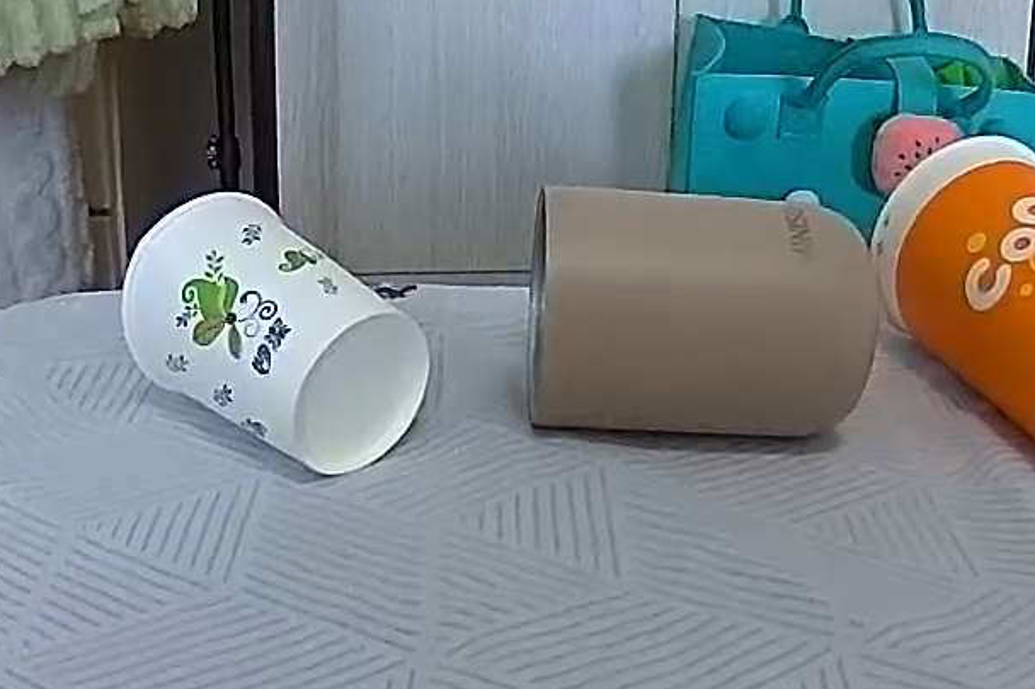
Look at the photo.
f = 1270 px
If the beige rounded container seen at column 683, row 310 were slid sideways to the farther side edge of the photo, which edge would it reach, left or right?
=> left
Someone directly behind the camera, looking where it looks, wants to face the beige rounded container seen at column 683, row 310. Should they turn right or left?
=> right
